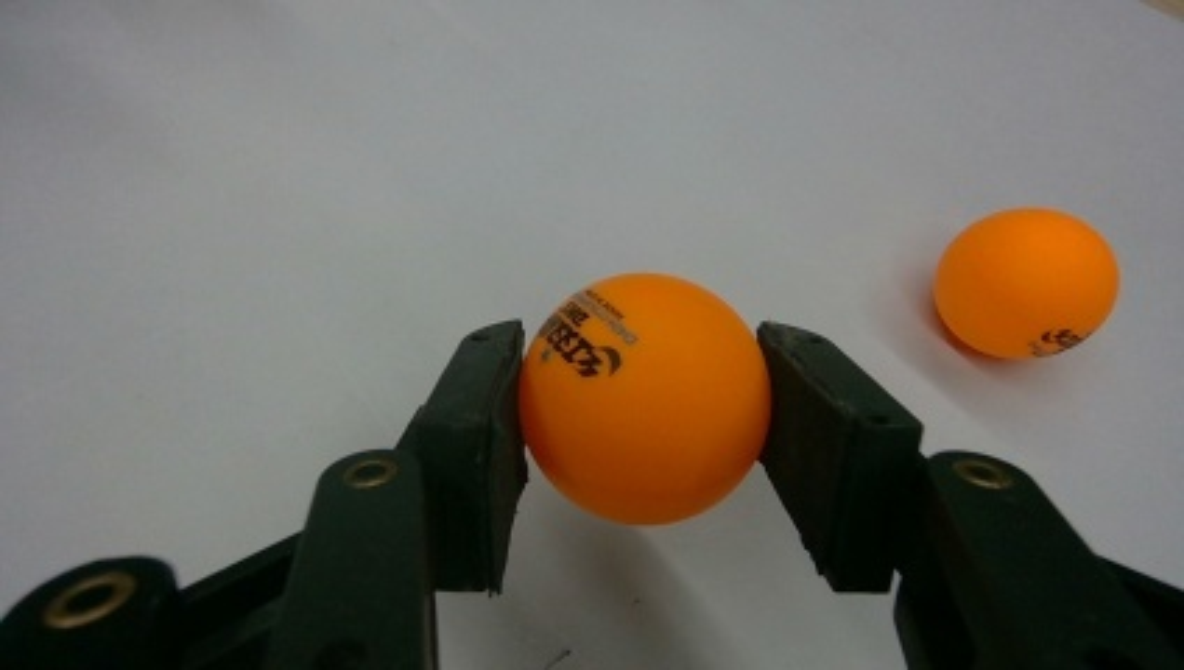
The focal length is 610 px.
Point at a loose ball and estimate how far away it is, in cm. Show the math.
Position in the image: (1026, 283)
Edges: (1024, 207), (1024, 358)
Span in the image = 358 − 207 = 151 px
Real span ≈ 3.9 cm
Depth = focal length × real span / span in the image = 610 × 3.9 / 151 = 15.8 cm
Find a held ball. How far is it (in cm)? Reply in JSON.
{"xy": [643, 400], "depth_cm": 6.7}
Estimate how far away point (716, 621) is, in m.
0.130
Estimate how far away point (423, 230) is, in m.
0.175
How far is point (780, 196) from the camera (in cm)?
19.6
